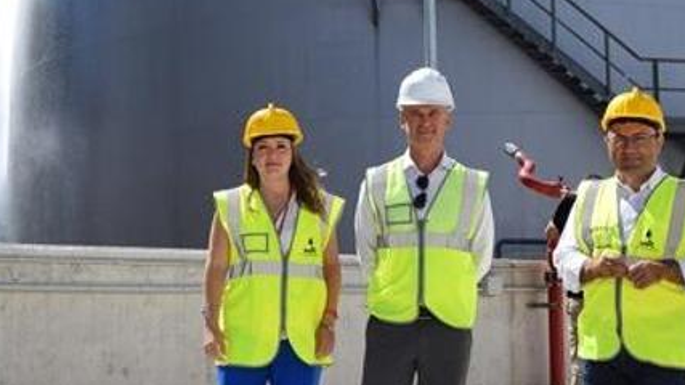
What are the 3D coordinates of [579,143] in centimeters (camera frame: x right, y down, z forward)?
(346, -71, 1698)

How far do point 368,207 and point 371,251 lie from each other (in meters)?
0.19

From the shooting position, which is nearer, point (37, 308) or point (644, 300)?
point (644, 300)

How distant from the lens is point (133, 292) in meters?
7.56

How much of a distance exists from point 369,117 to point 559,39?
120 inches

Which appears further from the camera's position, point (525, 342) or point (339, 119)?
point (339, 119)

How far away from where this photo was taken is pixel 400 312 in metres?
4.86

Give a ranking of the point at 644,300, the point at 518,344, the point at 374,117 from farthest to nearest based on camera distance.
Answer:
the point at 374,117 > the point at 518,344 > the point at 644,300

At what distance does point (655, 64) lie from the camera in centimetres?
1658

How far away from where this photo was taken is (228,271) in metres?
5.05

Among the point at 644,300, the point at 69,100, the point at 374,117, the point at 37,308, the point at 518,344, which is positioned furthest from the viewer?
the point at 69,100

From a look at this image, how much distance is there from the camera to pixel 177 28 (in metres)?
19.1

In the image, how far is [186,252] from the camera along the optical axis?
7.89 meters

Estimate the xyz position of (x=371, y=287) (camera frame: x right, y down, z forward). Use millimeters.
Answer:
(124, 406, 5002)

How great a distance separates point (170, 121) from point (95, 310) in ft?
39.3

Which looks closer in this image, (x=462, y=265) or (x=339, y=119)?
(x=462, y=265)

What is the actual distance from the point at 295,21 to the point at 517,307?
336 inches

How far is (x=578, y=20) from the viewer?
1729cm

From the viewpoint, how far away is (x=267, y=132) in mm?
5026

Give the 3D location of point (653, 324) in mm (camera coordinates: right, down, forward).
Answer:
(1205, 513, 4493)

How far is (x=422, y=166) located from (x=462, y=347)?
2.60 ft

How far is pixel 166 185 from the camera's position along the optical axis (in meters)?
19.0

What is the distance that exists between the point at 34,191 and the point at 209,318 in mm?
18257
